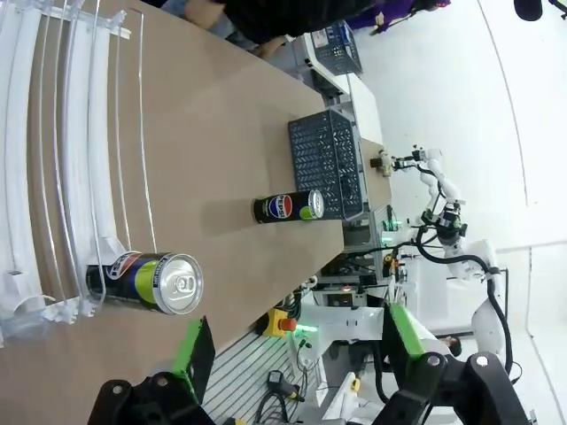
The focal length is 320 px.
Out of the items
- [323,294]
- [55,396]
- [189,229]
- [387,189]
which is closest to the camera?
[55,396]

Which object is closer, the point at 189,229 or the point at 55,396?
the point at 55,396

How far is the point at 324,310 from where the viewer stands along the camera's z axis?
103.7 centimetres

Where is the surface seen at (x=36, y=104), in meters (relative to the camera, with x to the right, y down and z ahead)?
(-0.277, -0.127, 0.268)

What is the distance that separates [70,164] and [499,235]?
14.248ft

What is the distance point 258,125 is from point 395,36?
418.4cm

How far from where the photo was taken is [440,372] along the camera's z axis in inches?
3.45

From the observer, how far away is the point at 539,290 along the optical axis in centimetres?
315.9

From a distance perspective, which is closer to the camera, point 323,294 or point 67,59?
point 67,59

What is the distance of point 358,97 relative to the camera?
2535 mm

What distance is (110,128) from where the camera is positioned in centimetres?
36.9

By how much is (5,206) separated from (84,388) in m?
0.224

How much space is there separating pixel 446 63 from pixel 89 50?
14.527 ft

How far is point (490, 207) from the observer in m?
3.490

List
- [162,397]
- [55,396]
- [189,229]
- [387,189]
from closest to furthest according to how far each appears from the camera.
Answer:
[162,397] → [55,396] → [189,229] → [387,189]

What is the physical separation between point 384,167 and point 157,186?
2.808 metres

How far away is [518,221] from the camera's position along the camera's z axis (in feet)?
10.910

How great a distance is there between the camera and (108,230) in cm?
35.0

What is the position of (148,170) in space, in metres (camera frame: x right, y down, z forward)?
(-0.192, -0.067, 0.425)

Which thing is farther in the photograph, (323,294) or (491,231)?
(491,231)

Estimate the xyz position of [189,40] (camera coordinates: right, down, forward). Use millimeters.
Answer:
(-175, -326, 513)

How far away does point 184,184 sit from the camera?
0.490 metres

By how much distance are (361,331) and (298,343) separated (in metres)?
0.214
